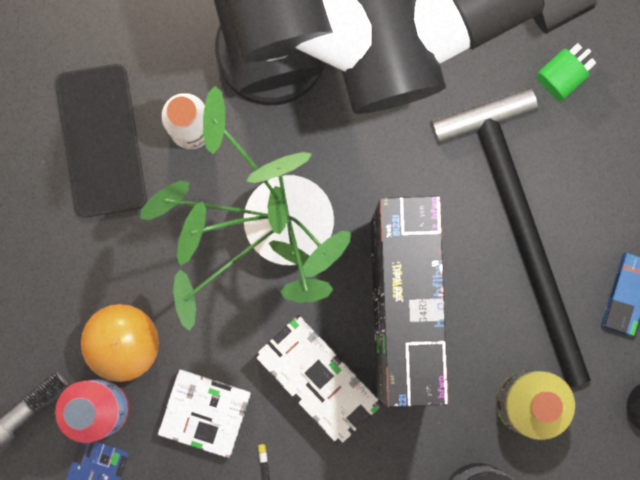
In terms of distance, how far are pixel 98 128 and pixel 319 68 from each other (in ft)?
0.854

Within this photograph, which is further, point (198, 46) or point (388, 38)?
point (198, 46)

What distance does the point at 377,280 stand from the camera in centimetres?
172.7

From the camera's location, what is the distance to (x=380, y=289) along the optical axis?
1655 mm

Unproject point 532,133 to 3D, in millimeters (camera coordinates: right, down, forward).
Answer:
(226, -113, 1880)

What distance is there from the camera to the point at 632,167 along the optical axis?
187.8 centimetres

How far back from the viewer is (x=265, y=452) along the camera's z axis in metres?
1.857

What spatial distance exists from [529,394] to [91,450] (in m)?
0.469

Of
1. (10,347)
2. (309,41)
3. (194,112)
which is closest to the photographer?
(309,41)

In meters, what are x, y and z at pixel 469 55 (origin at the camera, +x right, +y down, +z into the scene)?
(0.159, -0.197, 1.886)

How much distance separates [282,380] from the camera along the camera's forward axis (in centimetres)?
180.1

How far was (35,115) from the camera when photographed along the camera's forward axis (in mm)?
1881

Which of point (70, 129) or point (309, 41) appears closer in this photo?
point (309, 41)

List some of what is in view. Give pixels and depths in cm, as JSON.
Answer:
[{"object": "box", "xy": [204, 413], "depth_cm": 183.5}, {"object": "charger", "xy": [565, 73], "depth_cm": 183.9}]

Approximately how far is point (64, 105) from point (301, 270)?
438 mm

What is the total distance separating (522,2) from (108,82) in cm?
48.4

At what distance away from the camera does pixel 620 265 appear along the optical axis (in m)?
1.861

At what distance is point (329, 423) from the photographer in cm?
179.9
